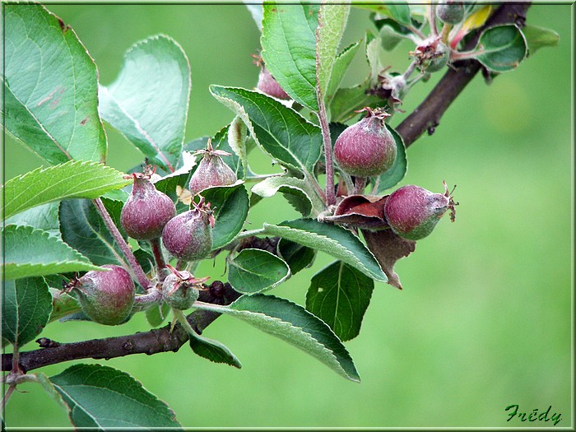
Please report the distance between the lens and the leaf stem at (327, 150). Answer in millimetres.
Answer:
312 mm
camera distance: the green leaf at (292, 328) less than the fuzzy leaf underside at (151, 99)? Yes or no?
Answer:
Yes
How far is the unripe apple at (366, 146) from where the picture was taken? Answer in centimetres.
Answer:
30.0 cm
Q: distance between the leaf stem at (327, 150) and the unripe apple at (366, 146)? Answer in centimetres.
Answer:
1.6 cm
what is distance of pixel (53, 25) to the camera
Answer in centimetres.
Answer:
30.5 cm
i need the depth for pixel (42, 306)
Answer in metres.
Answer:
0.297 m
